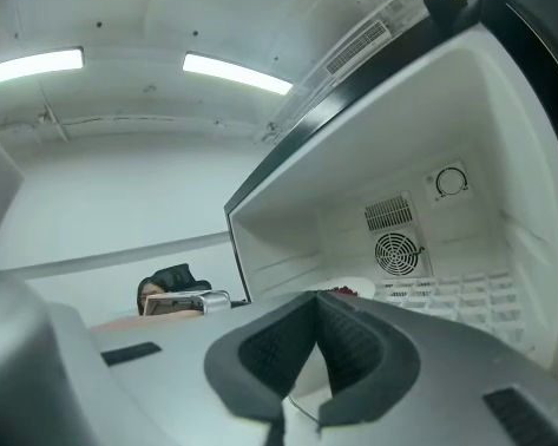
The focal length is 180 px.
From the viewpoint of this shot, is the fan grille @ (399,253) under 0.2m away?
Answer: no
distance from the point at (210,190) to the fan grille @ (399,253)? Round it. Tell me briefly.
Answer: About 2.6m apart.
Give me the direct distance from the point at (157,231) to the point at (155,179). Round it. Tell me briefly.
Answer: Estimated: 0.7m.
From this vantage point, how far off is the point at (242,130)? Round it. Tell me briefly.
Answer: Looks like 2.8m.
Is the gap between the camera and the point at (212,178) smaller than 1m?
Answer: no
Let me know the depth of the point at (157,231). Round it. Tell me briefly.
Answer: Its depth is about 2.1m.
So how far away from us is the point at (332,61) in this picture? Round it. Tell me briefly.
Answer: It's roughly 1.5m from the lens.
